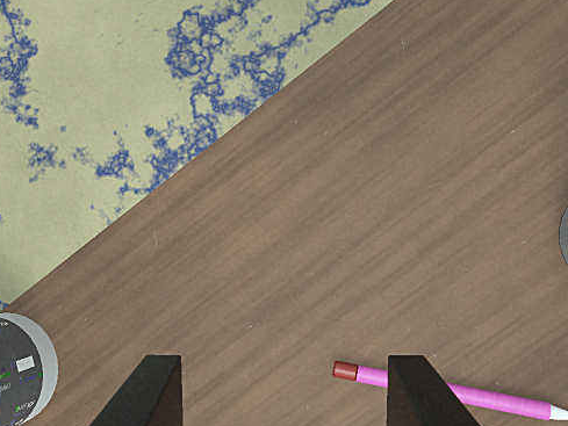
- How much is the distance from the pen located at (464, 394) to the surface at (496, 186), in cm? Format: JSON
- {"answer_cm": 10.4}
- how far apart the surface at (562, 260) and the surface at (462, 67)
Report lengths in cm. Format: JSON
- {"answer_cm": 10.9}
- What distance separates the pen located at (464, 394) from the camera, in cm? Format: JSON
- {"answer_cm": 27.2}
- Measured from the camera, is the surface at (19, 82) farther than the surface at (562, 260)? Format: JSON
- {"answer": true}
- Estimate the camera's range to the surface at (180, 223). Report lengths in cm. Format: JSON
- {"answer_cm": 30.5}
- What's the z-distance of the surface at (496, 186) from the camera, in cm? Format: JSON
- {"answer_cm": 28.2}
- Range to the surface at (462, 67), in cm? Format: JSON
- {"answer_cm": 28.7}
- From the surface at (180, 223), how far is the surface at (264, 108), in cm? Format: JSON
- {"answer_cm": 7.7}
